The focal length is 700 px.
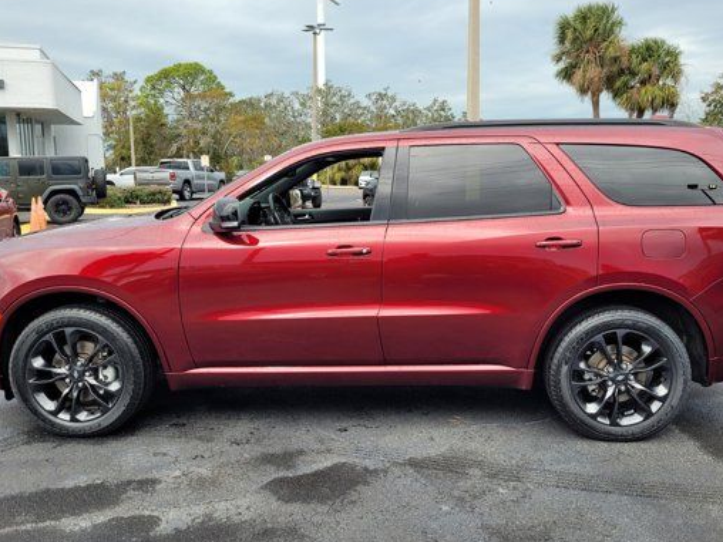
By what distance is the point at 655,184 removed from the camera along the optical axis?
12.9 feet

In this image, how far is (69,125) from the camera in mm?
39530

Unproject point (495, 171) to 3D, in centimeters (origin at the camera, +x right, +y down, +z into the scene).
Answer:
(77, -57, 402)

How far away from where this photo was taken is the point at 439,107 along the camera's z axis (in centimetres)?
6525

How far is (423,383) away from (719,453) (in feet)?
5.47

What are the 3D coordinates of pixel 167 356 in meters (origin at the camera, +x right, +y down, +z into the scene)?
(-1.11, 0.49, 4.06)

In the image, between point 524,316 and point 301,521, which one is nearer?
point 301,521

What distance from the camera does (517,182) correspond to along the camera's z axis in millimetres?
3987

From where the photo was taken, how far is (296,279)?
391cm

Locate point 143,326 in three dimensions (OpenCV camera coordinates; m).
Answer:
(-1.24, 0.32, 4.05)

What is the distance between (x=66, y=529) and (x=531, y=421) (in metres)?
2.62

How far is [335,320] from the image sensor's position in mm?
3912

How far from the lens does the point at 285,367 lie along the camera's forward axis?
403 cm

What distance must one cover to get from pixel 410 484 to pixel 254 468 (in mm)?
836

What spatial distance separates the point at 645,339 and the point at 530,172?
1.14m

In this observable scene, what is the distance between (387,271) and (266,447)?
1206 millimetres

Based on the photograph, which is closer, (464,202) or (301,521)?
(301,521)

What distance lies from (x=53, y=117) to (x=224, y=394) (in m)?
30.7

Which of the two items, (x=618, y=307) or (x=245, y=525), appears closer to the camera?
(x=245, y=525)

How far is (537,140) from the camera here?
4.04m

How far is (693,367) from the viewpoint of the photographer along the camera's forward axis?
401 centimetres
